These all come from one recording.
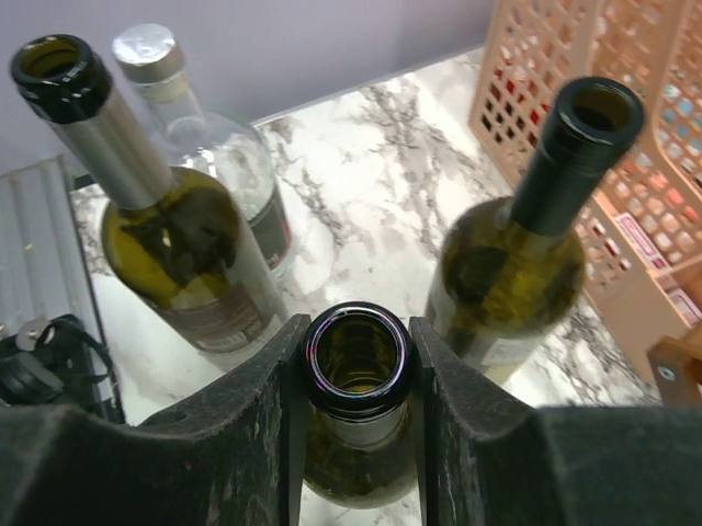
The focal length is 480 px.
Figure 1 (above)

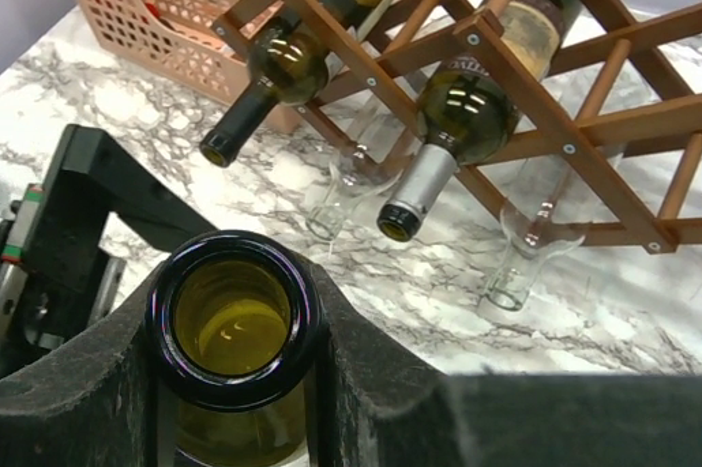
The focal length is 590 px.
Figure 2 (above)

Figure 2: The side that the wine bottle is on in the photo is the left.
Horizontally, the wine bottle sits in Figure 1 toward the right.
